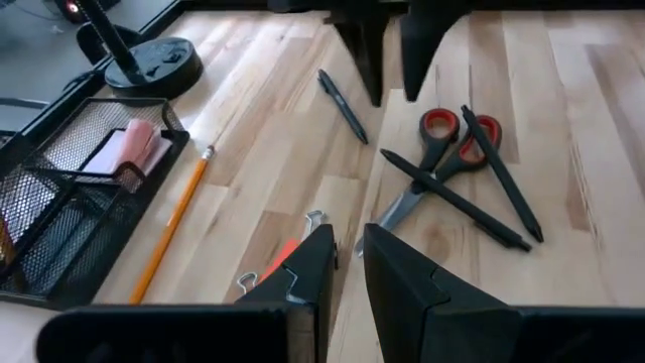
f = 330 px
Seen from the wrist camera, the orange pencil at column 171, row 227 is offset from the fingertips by 5.9 in to the left.
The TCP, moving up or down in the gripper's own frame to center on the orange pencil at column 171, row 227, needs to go 3.3 in down.
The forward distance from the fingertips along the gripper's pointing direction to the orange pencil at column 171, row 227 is 6.7 in.
